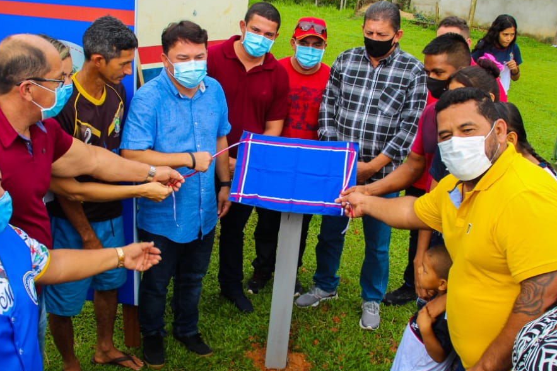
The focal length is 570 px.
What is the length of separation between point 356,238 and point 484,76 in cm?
278

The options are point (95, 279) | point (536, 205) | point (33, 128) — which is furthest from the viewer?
point (95, 279)

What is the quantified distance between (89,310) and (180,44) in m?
2.21

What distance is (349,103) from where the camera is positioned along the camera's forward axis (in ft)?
13.5

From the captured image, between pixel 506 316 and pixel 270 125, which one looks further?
pixel 270 125

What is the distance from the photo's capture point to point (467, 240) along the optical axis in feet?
7.77

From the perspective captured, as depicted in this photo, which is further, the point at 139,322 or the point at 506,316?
the point at 139,322

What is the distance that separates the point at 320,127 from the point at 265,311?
146 centimetres

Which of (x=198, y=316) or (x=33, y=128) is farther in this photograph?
(x=198, y=316)

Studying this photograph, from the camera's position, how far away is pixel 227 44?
402 centimetres

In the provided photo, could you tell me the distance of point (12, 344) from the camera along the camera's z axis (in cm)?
207

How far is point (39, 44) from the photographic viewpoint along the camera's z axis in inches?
99.6

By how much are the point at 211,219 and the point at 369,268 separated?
134 cm

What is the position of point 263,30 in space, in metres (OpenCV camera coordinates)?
(-0.10, -1.04, 3.87)

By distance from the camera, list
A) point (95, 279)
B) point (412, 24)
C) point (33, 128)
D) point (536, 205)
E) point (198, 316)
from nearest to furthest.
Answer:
point (536, 205) < point (33, 128) < point (95, 279) < point (198, 316) < point (412, 24)

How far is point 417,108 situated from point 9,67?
262 centimetres

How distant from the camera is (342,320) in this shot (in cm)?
438

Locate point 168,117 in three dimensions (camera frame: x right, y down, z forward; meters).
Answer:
(-0.63, -0.39, 3.31)

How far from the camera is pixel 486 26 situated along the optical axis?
696 inches

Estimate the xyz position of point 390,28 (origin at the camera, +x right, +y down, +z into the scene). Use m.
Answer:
(0.77, -1.08, 3.98)

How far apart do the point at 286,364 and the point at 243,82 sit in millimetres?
1937

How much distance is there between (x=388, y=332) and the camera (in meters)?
4.27

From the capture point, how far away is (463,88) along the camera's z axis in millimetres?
2566
